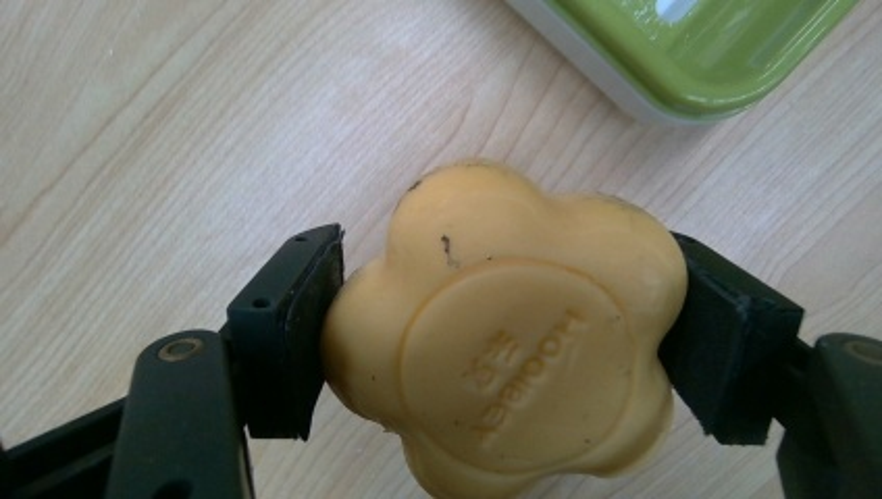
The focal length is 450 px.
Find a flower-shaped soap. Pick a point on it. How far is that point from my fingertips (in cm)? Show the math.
Where the fingertips would meet: pixel (481, 257), depth: about 11.2 cm
Flower-shaped soap: pixel (498, 327), depth: about 6.2 cm
Forward = object depth - fingertip depth = 6.2 - 11.2 = -5.0 cm
Right of the fingertips: about -0.2 cm
Down from the fingertips: about 0.9 cm
Total distance = sqrt(forward^2 + right^2 + down^2) = sqrt((-5.0)^2 + (-0.2)^2 + 0.9^2) = 5.1 cm
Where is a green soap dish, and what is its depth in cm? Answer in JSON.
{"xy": [675, 36], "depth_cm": 11.3}
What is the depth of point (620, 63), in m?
0.110
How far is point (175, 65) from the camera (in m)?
0.146
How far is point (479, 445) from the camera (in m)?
0.066
